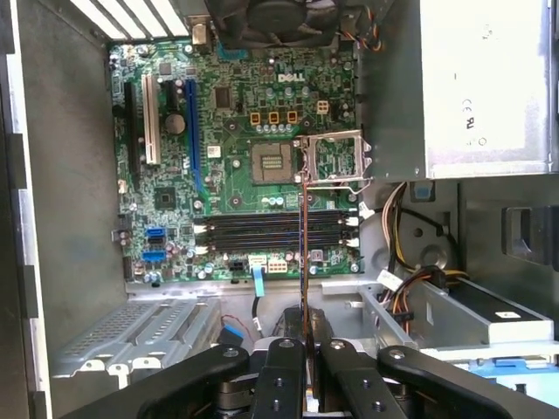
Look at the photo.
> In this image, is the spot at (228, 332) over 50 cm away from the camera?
No
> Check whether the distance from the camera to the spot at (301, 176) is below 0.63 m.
Yes
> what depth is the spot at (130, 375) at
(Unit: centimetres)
Depth: 21.8 cm.
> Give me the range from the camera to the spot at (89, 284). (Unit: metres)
The depth is 0.298 m.
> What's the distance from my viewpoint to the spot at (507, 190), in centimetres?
Around 27.1 cm.
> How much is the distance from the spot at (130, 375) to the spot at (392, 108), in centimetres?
roughly 26.1 cm
